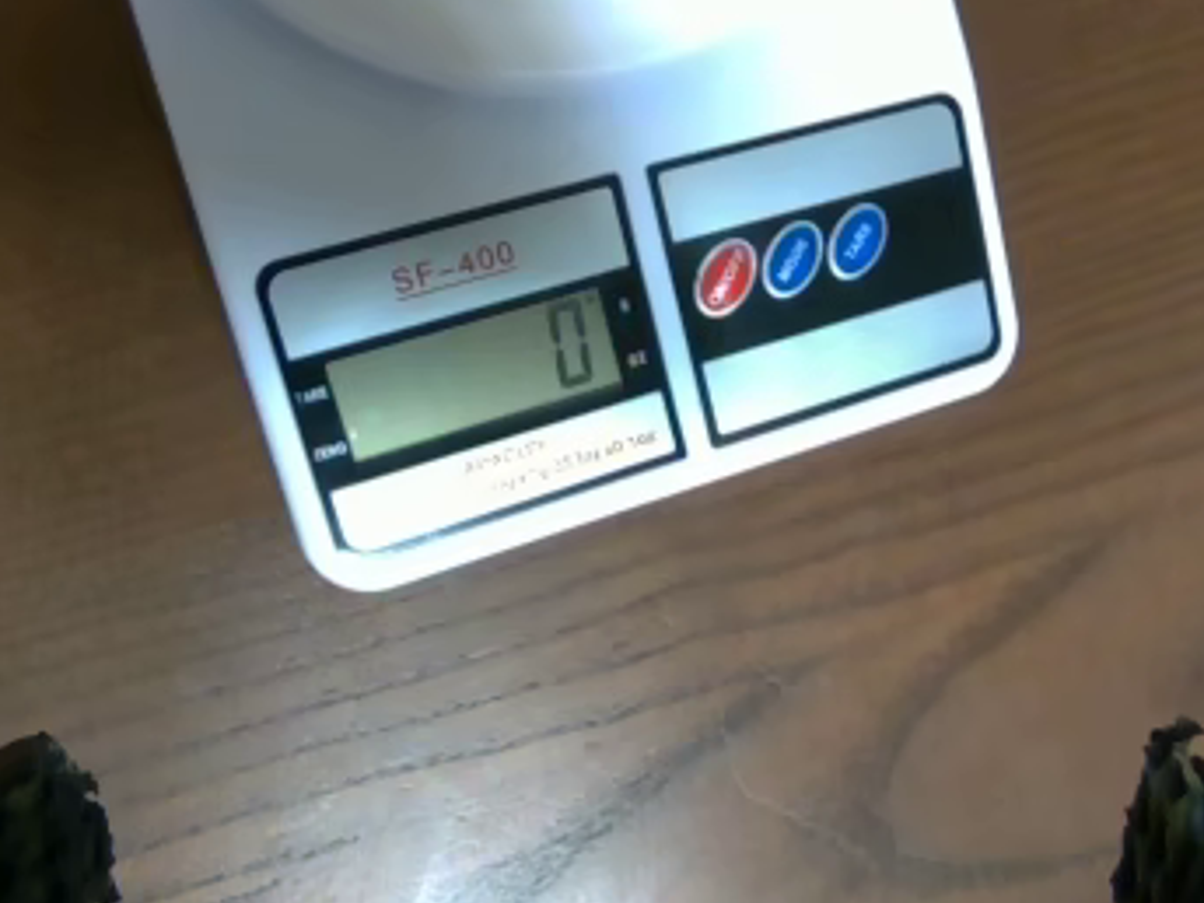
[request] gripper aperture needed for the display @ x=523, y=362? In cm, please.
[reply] Around 1.8 cm.
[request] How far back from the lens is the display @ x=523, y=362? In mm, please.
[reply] Around 209 mm.
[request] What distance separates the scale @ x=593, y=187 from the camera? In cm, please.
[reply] Around 20.9 cm.
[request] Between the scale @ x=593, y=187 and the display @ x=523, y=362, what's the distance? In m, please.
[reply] Around 0.035 m.
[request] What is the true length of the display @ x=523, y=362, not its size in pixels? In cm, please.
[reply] Around 5.1 cm.
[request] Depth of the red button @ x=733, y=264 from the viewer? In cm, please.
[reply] Around 21.9 cm.
